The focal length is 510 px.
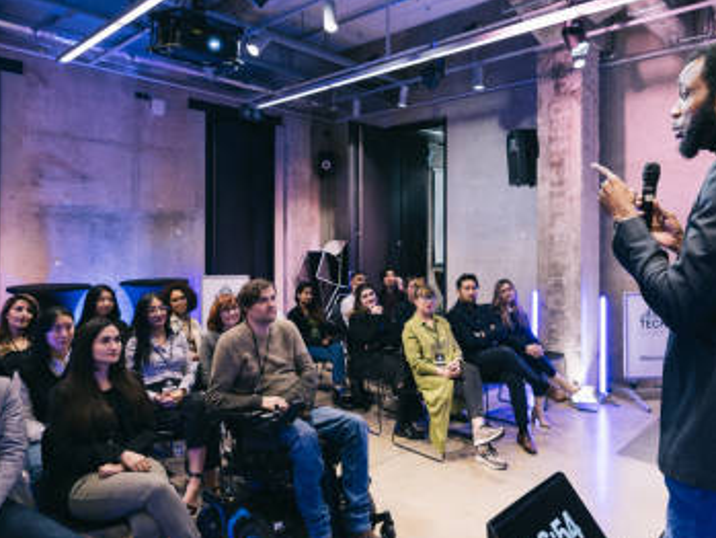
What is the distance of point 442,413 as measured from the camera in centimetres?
378

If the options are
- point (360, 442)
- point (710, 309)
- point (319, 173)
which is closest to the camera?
point (710, 309)

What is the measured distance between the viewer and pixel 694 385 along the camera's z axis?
98 cm

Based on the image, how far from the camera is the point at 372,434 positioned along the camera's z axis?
4432mm

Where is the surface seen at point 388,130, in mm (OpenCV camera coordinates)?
(557, -2299, 8260)

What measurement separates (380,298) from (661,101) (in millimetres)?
4083

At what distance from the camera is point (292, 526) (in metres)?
2.54

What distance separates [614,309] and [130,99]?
6724mm

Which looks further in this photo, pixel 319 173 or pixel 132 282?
pixel 319 173

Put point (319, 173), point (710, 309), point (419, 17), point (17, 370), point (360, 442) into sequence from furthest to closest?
point (319, 173) → point (419, 17) → point (17, 370) → point (360, 442) → point (710, 309)

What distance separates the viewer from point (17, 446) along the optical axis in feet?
7.42

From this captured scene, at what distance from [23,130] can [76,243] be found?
139 cm

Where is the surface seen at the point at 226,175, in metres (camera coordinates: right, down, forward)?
(-1.93, -1.44, 7.96)

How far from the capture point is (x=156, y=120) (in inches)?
285

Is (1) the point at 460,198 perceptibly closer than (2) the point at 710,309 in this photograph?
No

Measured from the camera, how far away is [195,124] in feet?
24.9

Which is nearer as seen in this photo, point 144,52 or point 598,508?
point 598,508

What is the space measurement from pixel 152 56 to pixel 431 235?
4.83 metres

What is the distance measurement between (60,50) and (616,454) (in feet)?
24.1

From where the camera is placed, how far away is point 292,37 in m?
6.57

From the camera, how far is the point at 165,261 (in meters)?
7.29

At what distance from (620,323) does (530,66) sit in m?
3.44

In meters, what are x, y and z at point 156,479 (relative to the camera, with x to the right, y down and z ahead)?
(-0.80, 0.86, 2.24)
